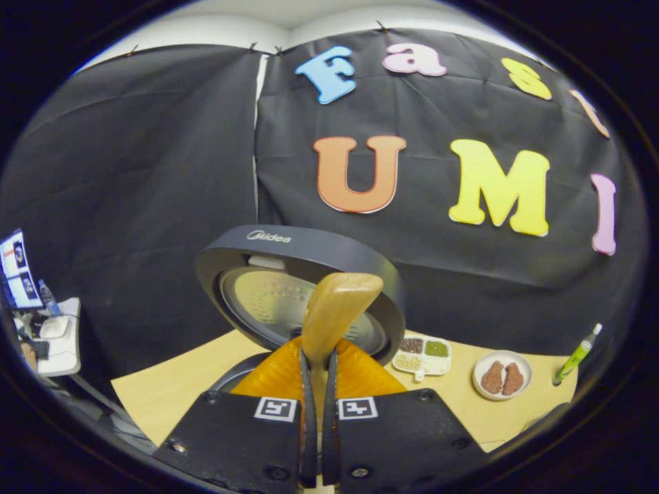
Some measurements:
If I'm looking through this camera, how far away is point [196, 142]? -> 72.4 centimeters.
Report the depth value at point [268, 283]. -> The camera is 20.2 centimeters from point [268, 283].
From the camera, how far is point [366, 123]? -> 61.6 centimeters from the camera.
